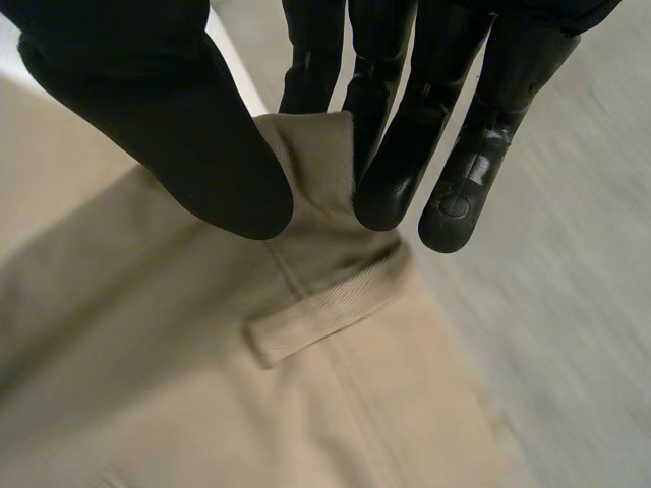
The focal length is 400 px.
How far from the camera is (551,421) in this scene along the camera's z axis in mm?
527

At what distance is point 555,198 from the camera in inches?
21.50

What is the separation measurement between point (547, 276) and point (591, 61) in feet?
0.979

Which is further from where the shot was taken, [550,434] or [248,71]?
[248,71]

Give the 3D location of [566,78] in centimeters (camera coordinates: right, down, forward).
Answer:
(33.9, -22.5, 55.2)

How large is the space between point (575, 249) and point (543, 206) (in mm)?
70

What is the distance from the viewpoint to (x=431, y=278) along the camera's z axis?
0.614m

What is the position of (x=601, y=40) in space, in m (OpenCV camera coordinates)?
(0.378, -0.271, 0.536)

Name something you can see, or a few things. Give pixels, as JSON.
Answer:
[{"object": "cloth", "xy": [204, 377]}]

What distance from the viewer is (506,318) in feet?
1.843

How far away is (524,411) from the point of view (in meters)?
0.542

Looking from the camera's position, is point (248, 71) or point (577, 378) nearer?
point (577, 378)

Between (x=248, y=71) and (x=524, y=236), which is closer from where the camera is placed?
(x=524, y=236)

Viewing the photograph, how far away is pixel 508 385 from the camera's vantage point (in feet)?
1.816

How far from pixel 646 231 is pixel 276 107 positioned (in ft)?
2.018

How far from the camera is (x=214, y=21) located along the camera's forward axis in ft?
2.673

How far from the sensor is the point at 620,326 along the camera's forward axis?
0.502m

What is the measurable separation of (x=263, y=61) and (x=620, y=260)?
69.2 centimetres
